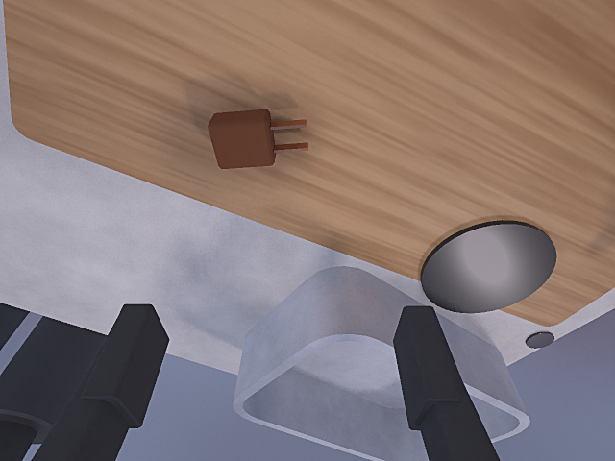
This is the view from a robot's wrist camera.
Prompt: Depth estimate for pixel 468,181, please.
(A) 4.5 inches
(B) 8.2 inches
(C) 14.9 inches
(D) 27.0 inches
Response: B

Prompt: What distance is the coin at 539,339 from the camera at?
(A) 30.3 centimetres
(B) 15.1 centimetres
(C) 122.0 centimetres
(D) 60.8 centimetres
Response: A

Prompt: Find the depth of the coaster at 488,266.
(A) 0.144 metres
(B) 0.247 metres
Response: B

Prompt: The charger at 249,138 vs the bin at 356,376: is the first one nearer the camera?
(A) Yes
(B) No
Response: A

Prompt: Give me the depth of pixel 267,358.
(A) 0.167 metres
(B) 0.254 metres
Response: B

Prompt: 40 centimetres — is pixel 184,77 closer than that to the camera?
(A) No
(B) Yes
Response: B

